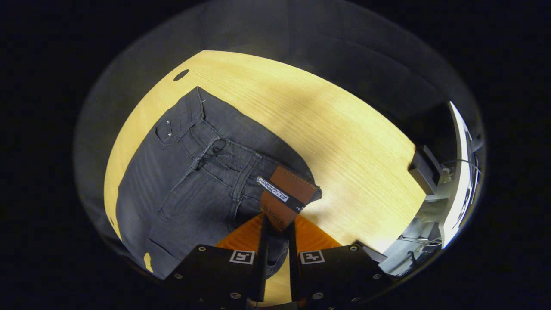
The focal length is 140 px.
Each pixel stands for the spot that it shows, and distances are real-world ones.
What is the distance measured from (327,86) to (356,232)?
0.733 ft

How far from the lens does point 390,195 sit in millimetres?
120

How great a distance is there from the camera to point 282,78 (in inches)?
7.19

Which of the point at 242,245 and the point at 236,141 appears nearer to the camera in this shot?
the point at 242,245

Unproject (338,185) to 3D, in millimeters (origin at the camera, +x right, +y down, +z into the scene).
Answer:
(66, 32, 133)

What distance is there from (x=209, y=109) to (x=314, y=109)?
0.487 ft

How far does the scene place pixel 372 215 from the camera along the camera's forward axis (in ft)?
0.386

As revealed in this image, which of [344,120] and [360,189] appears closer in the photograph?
[360,189]

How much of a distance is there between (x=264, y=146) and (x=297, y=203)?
0.079 m

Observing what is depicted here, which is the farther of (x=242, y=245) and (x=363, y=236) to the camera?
(x=363, y=236)

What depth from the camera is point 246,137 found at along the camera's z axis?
0.156 metres

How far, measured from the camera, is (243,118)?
0.166 meters

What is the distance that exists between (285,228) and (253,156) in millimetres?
89

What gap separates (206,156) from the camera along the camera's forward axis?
0.150 m

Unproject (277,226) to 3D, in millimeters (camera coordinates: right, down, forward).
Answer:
(1, 71, 113)

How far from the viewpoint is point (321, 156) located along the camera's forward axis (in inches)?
5.65

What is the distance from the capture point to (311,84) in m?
0.172

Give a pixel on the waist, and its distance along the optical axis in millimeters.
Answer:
(206,159), 149 millimeters
